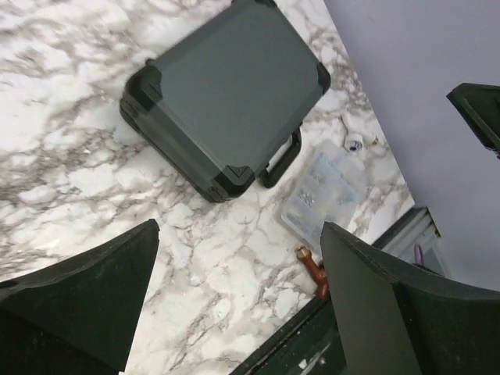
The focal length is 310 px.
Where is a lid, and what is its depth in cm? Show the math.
Pixel: (240, 85)
Opposite edges: (197, 30), (283, 142)
Size in pixels = sqrt((283 - 197)**2 + (142 - 30)**2) = 141 px
True size ~ 20.6 cm
Distance from the camera = focal length * true size / size in pixels = 310 * 20.6 / 141 = 45.3 cm
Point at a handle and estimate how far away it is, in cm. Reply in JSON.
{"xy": [269, 179], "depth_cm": 55.1}
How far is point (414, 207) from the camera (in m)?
0.801
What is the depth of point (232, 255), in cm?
51.4
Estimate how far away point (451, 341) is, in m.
0.056
